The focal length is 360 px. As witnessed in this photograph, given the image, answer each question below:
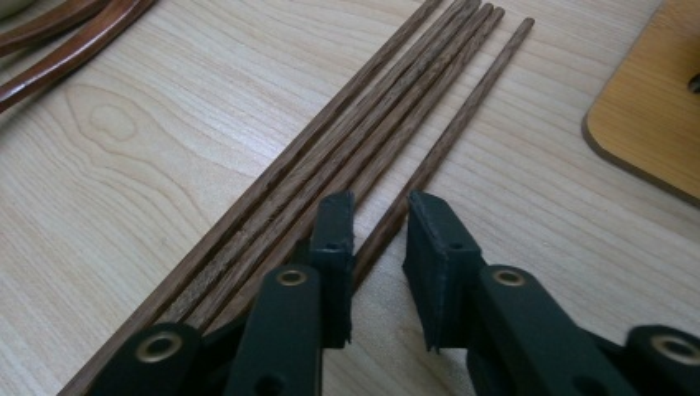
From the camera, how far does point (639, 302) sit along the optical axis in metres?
0.102

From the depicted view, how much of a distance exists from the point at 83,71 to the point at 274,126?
0.093 m

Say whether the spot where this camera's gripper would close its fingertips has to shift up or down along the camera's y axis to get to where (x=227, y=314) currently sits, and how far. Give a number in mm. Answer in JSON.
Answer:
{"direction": "down", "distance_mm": 28}

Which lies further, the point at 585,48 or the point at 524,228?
the point at 585,48

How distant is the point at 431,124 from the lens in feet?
0.428

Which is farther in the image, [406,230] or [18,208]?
[18,208]

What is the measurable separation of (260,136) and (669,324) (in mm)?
140

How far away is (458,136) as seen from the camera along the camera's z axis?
12.7 centimetres

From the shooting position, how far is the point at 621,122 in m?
0.121

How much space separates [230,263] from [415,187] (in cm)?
6.4

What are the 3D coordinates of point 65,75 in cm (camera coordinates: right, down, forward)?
(-12.3, -5.3, 15.4)

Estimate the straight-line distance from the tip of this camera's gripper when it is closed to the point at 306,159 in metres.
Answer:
0.033

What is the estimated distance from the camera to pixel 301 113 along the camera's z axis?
0.137 metres

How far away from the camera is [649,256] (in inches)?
4.19

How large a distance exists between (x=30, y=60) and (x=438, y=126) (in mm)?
178

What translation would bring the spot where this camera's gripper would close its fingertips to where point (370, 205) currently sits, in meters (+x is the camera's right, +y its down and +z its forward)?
(-0.002, -0.004, 0.007)

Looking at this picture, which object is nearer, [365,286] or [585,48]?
[365,286]

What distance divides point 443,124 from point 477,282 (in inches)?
2.98

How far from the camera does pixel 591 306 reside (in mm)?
102

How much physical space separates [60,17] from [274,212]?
0.141 meters

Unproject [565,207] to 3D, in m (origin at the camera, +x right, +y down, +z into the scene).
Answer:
(0.069, 0.003, 0.114)

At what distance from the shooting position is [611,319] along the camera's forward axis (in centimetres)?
10.1

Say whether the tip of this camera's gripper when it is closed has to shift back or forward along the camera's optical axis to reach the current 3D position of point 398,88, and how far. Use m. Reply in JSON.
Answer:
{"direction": "forward", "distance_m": 0.021}

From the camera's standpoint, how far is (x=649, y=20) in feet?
0.463

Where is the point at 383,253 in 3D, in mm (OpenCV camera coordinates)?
(11, 18, 113)
